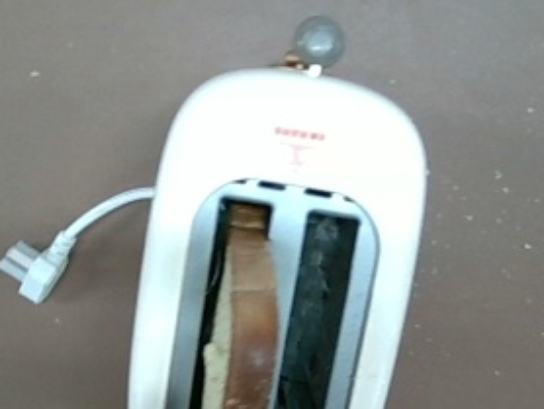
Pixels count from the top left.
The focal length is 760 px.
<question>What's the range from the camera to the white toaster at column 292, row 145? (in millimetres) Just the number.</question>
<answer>348</answer>
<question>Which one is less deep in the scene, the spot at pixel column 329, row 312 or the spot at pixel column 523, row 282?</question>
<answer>spot at pixel column 329, row 312</answer>
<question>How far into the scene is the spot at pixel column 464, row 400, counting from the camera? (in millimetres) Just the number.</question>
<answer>538</answer>
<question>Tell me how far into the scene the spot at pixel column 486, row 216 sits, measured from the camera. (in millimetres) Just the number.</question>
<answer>522</answer>
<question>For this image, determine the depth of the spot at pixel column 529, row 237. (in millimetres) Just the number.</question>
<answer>524</answer>
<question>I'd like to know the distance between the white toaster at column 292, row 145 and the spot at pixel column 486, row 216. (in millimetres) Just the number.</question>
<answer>224</answer>
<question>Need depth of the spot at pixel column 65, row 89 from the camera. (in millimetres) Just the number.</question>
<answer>502</answer>
